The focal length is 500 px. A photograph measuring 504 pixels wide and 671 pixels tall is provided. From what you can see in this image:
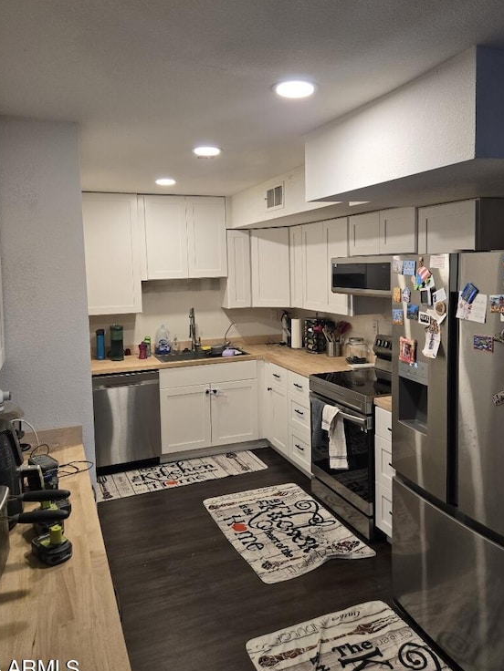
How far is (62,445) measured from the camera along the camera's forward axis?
2380 mm

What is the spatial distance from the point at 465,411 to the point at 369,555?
4.45ft

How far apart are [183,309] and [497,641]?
3656 millimetres

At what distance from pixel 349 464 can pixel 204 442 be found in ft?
5.38

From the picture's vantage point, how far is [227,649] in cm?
224

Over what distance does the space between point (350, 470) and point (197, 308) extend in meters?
2.41

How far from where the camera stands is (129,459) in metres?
4.17

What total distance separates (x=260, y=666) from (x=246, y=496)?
1556mm

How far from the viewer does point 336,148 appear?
2304 millimetres

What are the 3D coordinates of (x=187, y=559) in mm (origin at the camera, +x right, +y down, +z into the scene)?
(-368, 1275, 2924)

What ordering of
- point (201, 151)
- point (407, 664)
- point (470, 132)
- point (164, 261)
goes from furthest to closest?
1. point (164, 261)
2. point (201, 151)
3. point (407, 664)
4. point (470, 132)

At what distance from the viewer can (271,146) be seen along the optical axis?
9.12ft

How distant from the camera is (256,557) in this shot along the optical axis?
9.53ft

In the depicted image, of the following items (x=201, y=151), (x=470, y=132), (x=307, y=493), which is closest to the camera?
(x=470, y=132)

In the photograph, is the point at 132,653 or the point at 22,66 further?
the point at 132,653

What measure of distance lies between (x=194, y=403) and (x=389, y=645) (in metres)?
2.47

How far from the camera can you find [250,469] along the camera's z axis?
13.7 ft

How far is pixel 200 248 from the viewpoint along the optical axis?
4.63 metres

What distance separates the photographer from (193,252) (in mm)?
4614

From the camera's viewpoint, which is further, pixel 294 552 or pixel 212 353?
pixel 212 353

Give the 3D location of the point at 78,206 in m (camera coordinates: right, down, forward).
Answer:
(-0.82, -0.61, 2.35)

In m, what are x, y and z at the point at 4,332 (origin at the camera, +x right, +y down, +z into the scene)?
(-1.12, -0.02, 2.25)
